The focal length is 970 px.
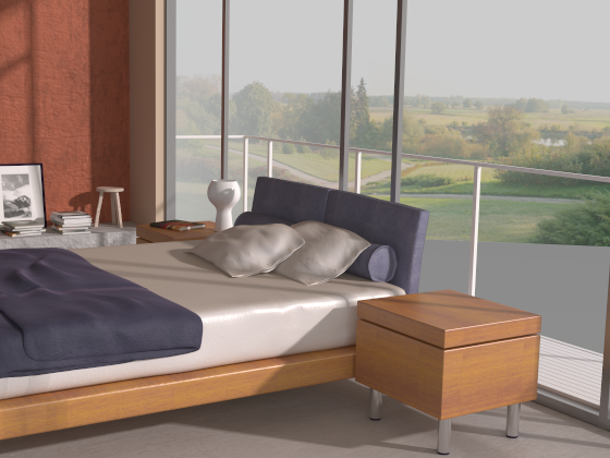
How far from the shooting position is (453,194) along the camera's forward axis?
24907 mm

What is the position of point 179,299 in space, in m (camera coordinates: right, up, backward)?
(-0.57, -0.32, -4.40)

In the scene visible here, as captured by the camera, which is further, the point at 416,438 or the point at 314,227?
the point at 314,227

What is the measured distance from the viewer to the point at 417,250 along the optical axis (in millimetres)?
4864

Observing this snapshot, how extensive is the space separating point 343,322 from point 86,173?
470 cm

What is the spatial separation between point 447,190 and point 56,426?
21.7 metres

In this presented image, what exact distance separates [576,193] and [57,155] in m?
18.4

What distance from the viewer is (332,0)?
24.6 m

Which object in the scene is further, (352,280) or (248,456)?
(352,280)

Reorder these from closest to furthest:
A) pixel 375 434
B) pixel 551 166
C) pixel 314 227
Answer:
1. pixel 375 434
2. pixel 314 227
3. pixel 551 166

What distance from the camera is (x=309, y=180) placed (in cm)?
2534

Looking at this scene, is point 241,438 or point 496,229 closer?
point 241,438

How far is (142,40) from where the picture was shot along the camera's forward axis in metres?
8.46

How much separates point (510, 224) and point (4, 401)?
2204 cm

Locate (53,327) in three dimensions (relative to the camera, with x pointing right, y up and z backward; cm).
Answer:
(-98, -39, -382)

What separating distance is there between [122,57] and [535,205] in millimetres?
17698

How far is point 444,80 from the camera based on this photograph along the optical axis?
2452cm

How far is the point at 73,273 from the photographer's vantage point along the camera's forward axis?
4814mm

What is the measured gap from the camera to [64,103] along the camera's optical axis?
333 inches

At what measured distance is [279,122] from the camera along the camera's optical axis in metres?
25.2

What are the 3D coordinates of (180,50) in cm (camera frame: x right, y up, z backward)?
(-324, 464, -2530)

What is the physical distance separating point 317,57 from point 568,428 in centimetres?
2110

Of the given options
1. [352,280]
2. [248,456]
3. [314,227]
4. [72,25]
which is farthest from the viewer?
[72,25]
